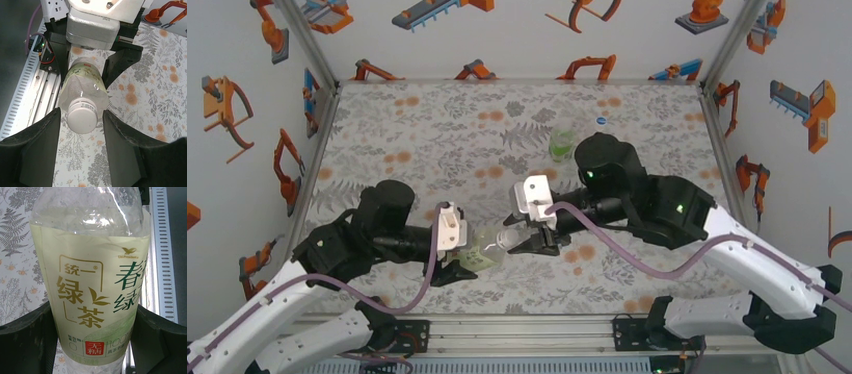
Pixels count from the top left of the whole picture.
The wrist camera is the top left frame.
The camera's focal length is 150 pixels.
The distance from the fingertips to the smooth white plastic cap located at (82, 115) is 0.7 centimeters.
